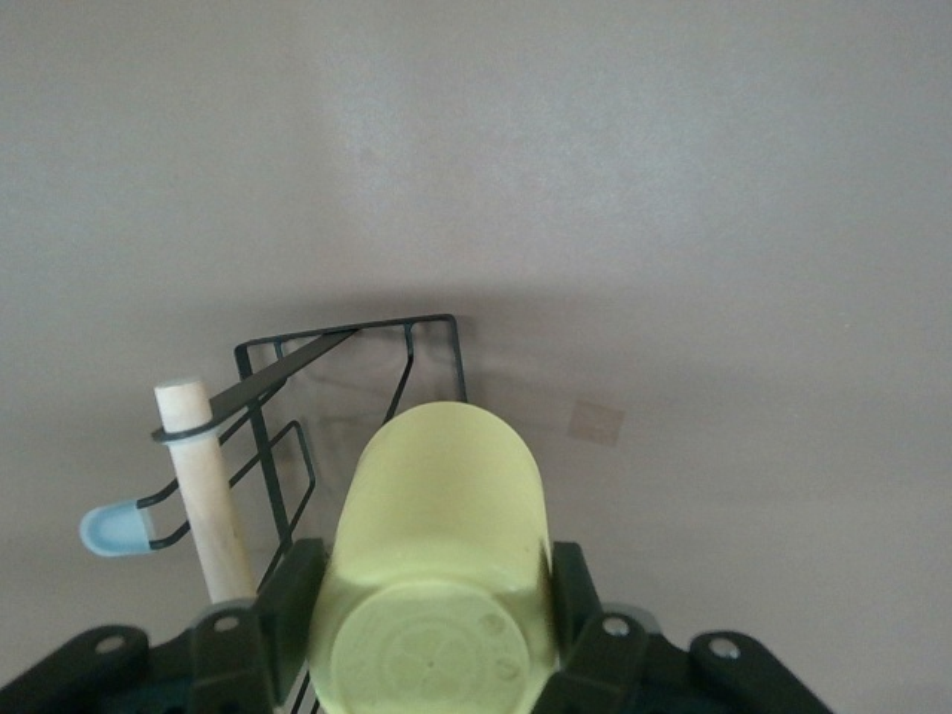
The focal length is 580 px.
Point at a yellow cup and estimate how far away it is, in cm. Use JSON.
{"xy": [432, 624], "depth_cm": 12.7}
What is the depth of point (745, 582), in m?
0.358
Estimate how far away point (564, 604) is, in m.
0.124
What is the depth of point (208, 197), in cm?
32.8
